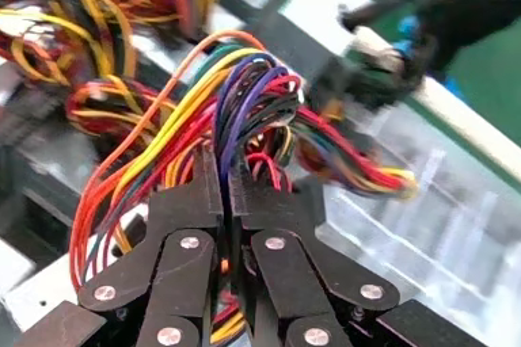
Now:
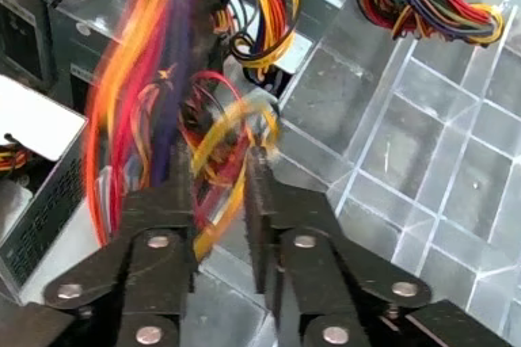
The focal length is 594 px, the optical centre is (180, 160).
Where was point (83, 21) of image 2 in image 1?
[40, 163]
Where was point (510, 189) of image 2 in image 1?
hidden
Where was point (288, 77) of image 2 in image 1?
hidden
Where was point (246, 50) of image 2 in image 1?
hidden
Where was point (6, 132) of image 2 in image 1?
out of view
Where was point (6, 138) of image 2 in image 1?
out of view
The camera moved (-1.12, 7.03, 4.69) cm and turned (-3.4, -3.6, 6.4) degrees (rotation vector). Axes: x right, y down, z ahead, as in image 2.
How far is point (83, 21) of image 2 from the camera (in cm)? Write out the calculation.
Match in image 1: (40, 163)
Lens distortion: small
Without the rotation = (40, 163) rotated by (3.4, 3.6, -6.4) degrees = (78, 141)
Parallax in y = 141 - 21 = 120 px
Pixels from centre = 141 - 160 = -19 px
Depth = (focal length × move down - pixels from centre × move ahead) / parallax = (594 × 7.03 - (-19) × 4.69) / 120 = (4175.82 - (-89.11)) / 120 = 4264.93 / 120 = 35.5 cm
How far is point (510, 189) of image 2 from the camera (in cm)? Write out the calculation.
Match in image 1: hidden, so can't triangulate
Estimated depth ≈ 54.5 cm
